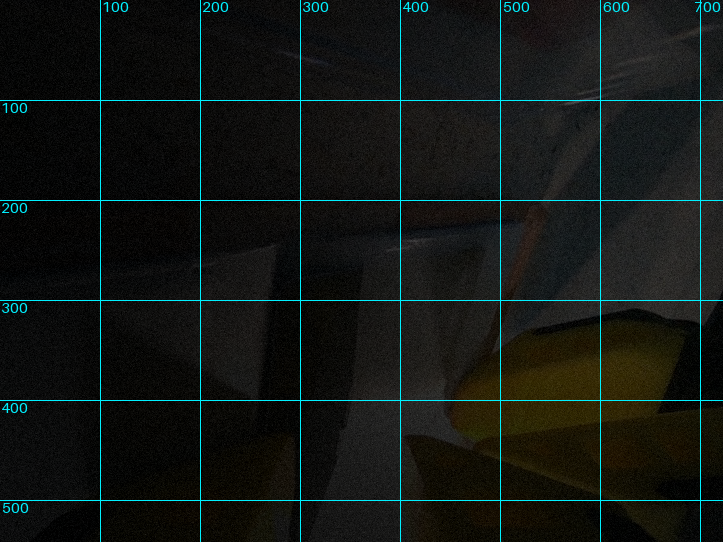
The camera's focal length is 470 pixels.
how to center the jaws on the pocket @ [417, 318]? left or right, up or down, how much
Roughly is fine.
2 cm to the right; 2 cm up.

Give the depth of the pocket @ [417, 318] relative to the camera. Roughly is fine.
11 cm.

